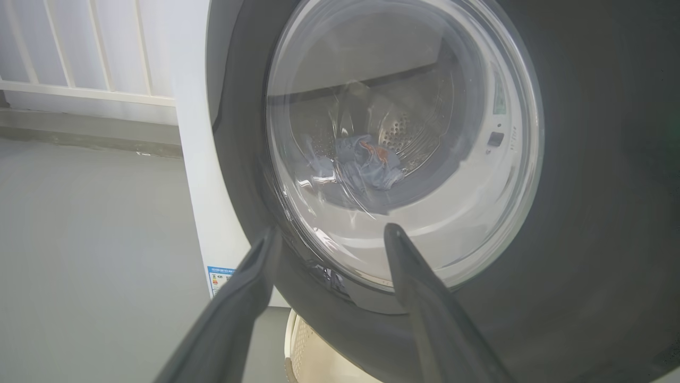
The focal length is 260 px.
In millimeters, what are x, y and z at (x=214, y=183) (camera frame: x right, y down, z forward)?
(-217, -37, 438)

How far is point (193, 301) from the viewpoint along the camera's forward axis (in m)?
0.61

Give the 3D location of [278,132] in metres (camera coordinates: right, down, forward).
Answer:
(-0.093, -0.106, 0.378)

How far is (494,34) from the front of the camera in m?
0.32

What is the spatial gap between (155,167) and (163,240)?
0.54m

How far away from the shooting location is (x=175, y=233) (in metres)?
0.81

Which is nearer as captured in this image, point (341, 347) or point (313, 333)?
point (341, 347)

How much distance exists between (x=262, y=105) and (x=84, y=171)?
1155 mm

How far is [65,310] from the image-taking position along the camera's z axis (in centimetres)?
54.0

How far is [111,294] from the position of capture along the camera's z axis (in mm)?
594

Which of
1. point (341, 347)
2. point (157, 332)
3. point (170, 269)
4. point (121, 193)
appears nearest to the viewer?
point (341, 347)

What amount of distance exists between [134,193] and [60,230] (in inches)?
9.90

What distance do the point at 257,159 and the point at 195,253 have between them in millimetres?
499

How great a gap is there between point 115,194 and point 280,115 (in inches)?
37.07

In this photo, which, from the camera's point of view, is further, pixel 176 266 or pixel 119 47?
pixel 119 47

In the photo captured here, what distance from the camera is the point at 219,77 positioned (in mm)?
330

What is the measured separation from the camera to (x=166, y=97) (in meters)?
1.18

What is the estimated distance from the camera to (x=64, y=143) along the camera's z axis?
115.4 cm

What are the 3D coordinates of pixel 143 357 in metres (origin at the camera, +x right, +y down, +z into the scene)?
(-0.392, 0.301, 0.491)

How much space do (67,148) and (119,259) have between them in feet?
3.11

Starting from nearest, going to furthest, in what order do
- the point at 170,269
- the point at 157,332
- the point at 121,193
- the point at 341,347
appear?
the point at 341,347
the point at 157,332
the point at 170,269
the point at 121,193

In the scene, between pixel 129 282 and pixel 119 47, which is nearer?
pixel 129 282

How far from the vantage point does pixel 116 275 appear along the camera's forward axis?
642 millimetres
